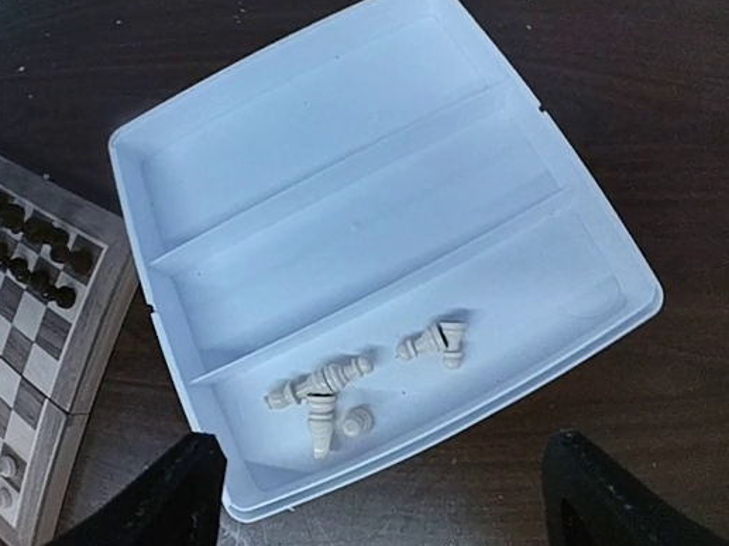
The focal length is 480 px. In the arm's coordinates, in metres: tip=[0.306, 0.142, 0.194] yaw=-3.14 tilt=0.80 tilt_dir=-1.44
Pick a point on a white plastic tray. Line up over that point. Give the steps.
White plastic tray: at (365, 182)
Going straight down, the gripper lands at: (423, 415)
Offset right in the image: about -0.032 m
Offset up in the image: about 0.147 m
Image right, in the arm's axes = (cos(yaw), sin(yaw)) = (cos(-3.14), sin(-3.14)) = (-1.000, -0.002)
Image up, in the arm's axes = (-sin(yaw), cos(yaw)) = (0.002, -1.000)
Move = offset right * image right + offset up * image up = -0.032 * (-1.000, -0.002) + 0.147 * (0.002, -1.000) = (0.032, -0.147) m
Target = tip + move = (0.306, 0.142) + (0.032, -0.147) = (0.338, -0.005) m
Length of the move = sqrt(0.032^2 + (-0.147)^2) = 0.150 m
Already lined up (within 0.02 m)? 0.150 >= 0.02, so no
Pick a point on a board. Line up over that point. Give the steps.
Board: at (19, 360)
Going straight down, the gripper lands at: (423, 415)
Offset right in the image: about -0.294 m
Offset up in the image: about 0.016 m
Image right, in the arm's axes = (cos(yaw), sin(yaw)) = (cos(-3.14), sin(-3.14)) = (-1.000, -0.002)
Image up, in the arm's axes = (-sin(yaw), cos(yaw)) = (0.002, -1.000)
Move = offset right * image right + offset up * image up = -0.294 * (-1.000, -0.002) + 0.016 * (0.002, -1.000) = (0.294, -0.015) m
Target = tip + move = (0.306, 0.142) + (0.294, -0.015) = (0.600, 0.127) m
Length of the move = sqrt(0.294^2 + (-0.015)^2) = 0.294 m
Already lined up (within 0.02 m)? 0.294 >= 0.02, so no
